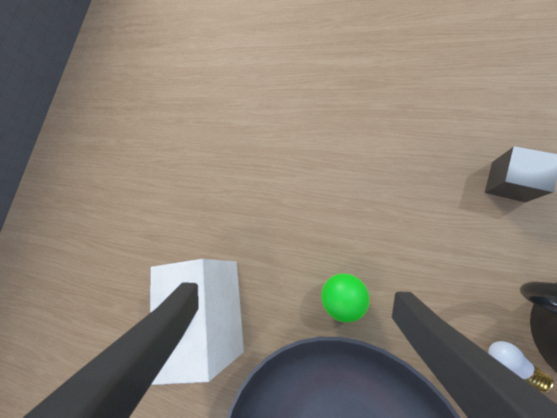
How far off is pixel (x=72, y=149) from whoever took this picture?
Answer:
0.393 meters.
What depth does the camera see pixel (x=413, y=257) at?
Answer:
0.246 meters.
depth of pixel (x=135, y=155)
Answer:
0.359 meters.
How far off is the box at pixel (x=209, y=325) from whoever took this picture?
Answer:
0.208 meters.
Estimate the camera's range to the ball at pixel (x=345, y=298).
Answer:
0.213 meters.
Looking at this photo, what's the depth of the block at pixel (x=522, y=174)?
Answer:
0.211 meters.
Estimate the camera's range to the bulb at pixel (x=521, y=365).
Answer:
0.193 meters.
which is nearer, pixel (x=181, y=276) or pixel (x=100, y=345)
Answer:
Pixel (x=181, y=276).
